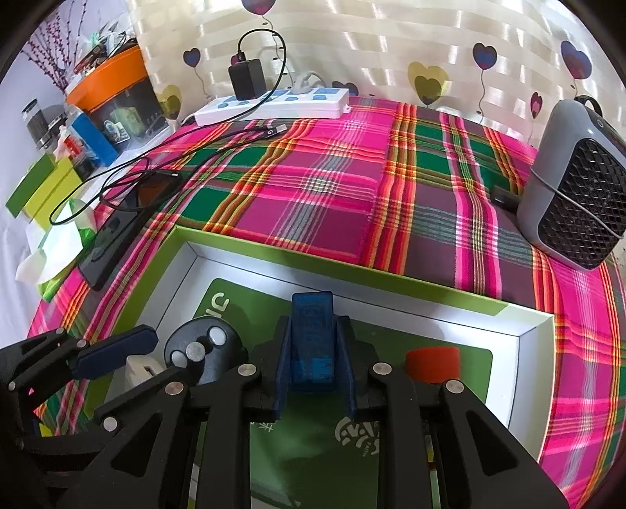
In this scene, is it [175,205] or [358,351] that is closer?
[358,351]

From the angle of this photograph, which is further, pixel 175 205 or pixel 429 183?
pixel 175 205

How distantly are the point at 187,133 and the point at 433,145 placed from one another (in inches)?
14.76

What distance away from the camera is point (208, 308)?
145 millimetres

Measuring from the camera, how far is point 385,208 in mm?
177

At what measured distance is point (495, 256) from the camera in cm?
14.3

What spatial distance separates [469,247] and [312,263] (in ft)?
0.394

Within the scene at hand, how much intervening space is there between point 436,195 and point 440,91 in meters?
0.242

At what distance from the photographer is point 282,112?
11.43 inches

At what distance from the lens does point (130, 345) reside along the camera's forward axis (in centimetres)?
9.9

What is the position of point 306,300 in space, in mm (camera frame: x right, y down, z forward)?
(-2, 20, 125)

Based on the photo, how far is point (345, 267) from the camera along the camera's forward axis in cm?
11.4

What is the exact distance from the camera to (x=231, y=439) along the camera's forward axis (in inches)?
1.90

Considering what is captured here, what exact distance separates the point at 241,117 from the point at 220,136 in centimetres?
4.9

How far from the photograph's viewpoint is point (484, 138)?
0.243 metres

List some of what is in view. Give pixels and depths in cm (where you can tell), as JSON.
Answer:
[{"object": "plaid cloth", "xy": [321, 183], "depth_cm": 19.8}, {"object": "grey fan heater", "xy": [578, 183]}, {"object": "red cylinder", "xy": [432, 361], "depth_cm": 8.8}]

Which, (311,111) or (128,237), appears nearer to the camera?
(128,237)

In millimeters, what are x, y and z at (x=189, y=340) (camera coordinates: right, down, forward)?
(-64, 41, 110)
